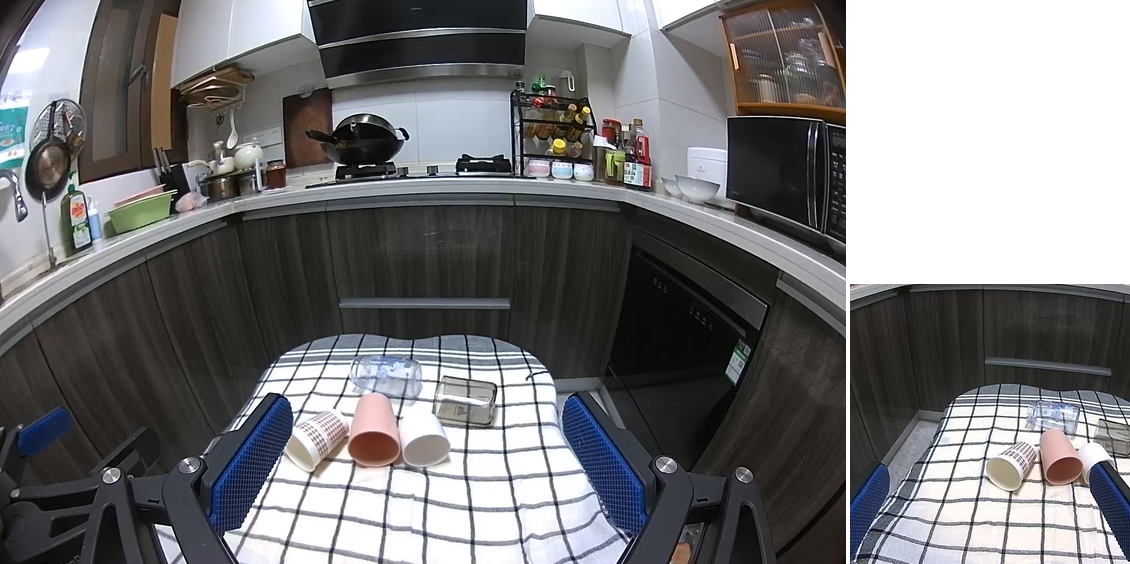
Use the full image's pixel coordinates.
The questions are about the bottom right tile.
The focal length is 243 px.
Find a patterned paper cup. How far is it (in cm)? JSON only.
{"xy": [1012, 469], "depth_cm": 40.3}
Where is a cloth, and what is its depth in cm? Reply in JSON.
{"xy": [992, 541], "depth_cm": 33.2}
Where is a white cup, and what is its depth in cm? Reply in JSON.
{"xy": [1094, 456], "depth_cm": 41.5}
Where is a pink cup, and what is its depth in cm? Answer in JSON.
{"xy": [1060, 457], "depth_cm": 40.4}
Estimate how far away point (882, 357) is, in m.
0.940
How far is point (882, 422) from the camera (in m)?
0.996
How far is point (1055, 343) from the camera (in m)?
1.005
